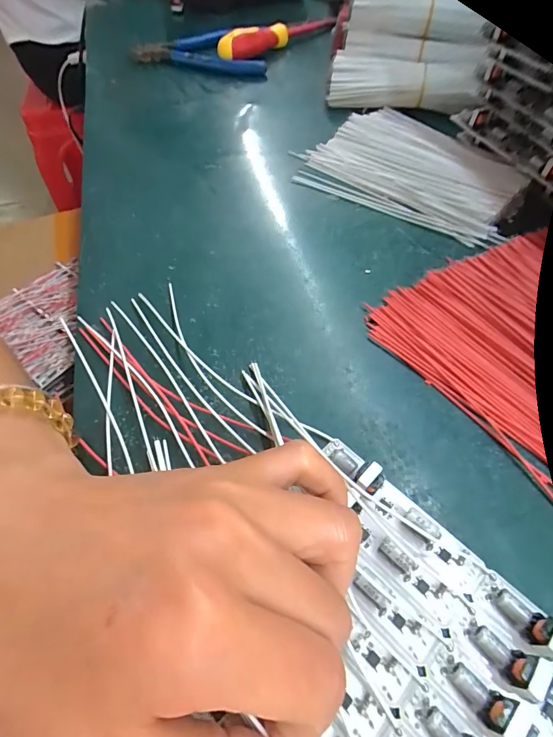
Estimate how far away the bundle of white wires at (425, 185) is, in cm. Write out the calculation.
Edge pixels: (295, 155), (497, 229)
Physical span across the line of sight: about 15.1 cm
Span in pixels = sqrt((497 - 295)^2 + (229 - 155)^2) = 215 px
Focal length: about 390 px
Depth = focal length * physical span / span in pixels = 390 * 15.1 / 215 = 27.4 cm
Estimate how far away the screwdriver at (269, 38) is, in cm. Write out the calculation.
Edge pixels: (218, 42), (333, 26)
Physical span across the line of sight: about 11.2 cm
Span in pixels = sqrt((333 - 218)^2 + (42 - 26)^2) = 116 px
Depth = focal length * physical span / span in pixels = 390 * 11.2 / 116 = 37.7 cm
